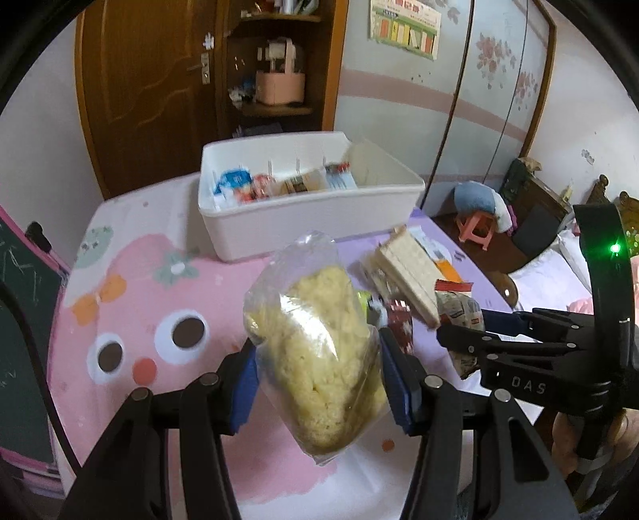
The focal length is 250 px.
depth of pixel (x=172, y=354)
Give it in m. Just the number.
=> 0.22
Please report the distance between the lens and pixel (x=395, y=392). Give it in m. Just the number.
=> 0.08
Less than 0.37 meters from the camera: is that where pixel (x=278, y=473) is? Write 1 for yes and 0 for no.
=> 1
Can you tell how far pixel (x=380, y=199) is from the camera, in m? Just the number.
=> 0.31
How much farther off is pixel (x=119, y=362) than pixel (x=322, y=428), in m? Just the number.
=> 0.11
Please determine how far apart pixel (x=395, y=392) and pixel (x=322, y=428) are. Give it in m. Just the number.
=> 0.04
